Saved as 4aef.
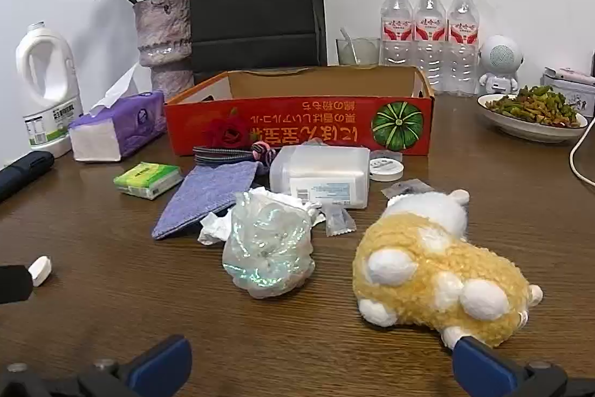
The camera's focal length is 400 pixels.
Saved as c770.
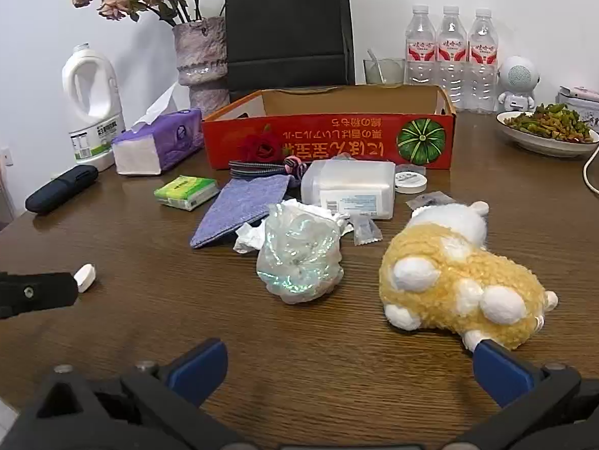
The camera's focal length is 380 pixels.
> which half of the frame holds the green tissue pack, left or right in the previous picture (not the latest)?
left
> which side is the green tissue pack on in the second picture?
left
